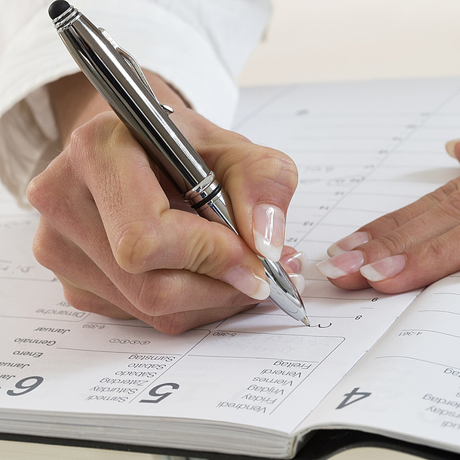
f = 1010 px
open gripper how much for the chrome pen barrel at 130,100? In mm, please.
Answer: 13 mm
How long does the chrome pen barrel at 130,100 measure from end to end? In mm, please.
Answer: 71 mm
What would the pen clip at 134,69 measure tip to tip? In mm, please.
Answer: 38 mm
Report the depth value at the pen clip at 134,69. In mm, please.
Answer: 349 mm
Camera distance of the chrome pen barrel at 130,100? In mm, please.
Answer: 329 mm
